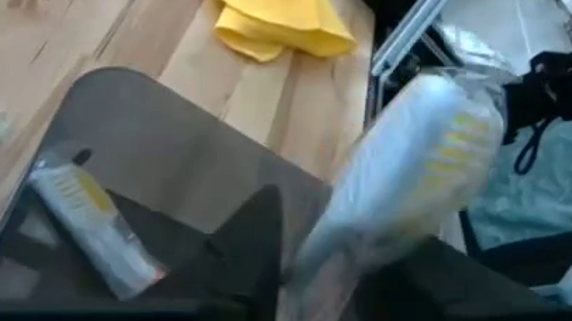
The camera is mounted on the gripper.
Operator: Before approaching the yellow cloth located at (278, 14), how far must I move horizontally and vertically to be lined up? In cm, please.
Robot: left: 0.2; up: 1.8
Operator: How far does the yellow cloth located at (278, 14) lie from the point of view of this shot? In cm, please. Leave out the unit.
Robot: 36.2
